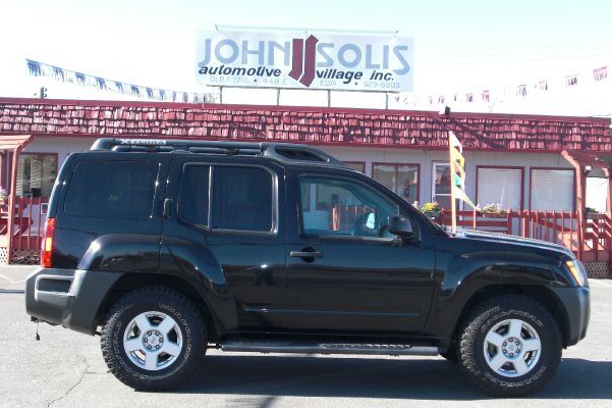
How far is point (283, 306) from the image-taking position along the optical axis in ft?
20.2

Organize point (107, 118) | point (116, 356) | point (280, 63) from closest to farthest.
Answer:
point (116, 356) < point (107, 118) < point (280, 63)

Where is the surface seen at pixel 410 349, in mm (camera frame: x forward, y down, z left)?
(6141, 1217, -880)

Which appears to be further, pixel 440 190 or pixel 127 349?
pixel 440 190

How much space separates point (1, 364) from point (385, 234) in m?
3.87

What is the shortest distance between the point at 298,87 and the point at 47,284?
16.0 metres

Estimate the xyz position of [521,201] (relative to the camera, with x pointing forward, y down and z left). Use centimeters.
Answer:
(1815, -6, -535)

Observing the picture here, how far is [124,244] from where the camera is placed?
20.2ft

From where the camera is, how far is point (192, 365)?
6.12 metres

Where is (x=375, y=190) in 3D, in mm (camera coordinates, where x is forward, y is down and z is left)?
(6413, -120, -606)

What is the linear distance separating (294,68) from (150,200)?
15766mm

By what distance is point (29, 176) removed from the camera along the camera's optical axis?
18.0m

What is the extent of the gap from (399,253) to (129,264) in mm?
2270

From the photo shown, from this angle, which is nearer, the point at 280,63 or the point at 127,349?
the point at 127,349

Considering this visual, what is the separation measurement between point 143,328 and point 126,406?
25.6 inches

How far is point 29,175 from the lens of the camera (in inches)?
710

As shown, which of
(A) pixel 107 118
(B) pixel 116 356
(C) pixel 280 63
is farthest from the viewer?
(C) pixel 280 63

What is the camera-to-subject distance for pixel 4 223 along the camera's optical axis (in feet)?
53.2

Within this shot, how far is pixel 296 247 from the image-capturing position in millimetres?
6172

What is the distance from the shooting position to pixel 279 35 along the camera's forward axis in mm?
21477

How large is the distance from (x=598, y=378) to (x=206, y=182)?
4156 mm

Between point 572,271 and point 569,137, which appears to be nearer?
point 572,271

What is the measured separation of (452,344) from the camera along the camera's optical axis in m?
6.50
